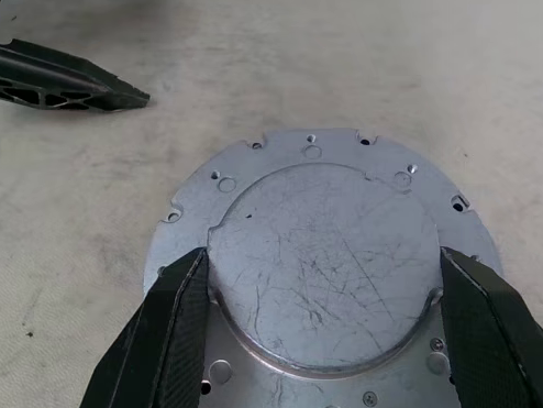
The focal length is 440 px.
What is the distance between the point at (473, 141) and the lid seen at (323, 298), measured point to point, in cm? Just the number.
9.5
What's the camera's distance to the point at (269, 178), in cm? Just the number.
11.5
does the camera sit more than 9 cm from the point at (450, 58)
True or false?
true
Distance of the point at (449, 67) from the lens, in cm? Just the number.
17.5
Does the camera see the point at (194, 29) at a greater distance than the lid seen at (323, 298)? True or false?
true
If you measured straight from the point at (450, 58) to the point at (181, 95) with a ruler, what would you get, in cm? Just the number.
11.1
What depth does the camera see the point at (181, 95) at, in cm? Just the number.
17.4
